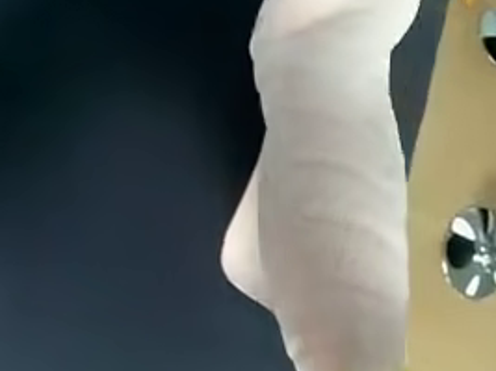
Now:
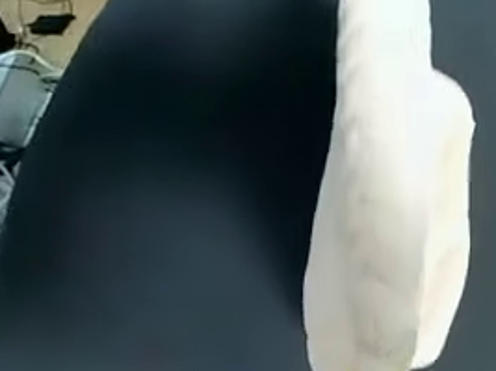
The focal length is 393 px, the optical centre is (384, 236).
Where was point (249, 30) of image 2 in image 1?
out of view
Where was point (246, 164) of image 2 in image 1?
[76, 92]
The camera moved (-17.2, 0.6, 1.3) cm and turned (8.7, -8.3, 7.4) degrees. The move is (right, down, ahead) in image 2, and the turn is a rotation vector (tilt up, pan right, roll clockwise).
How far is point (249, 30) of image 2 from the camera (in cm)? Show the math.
In image 1: out of view, so can't triangulate
Depth by eye ≈ 39.6 cm
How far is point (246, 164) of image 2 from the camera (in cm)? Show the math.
In image 1: (76, 92)
Lens distortion: too large to triangulate
Depth by eye ≈ 36.9 cm
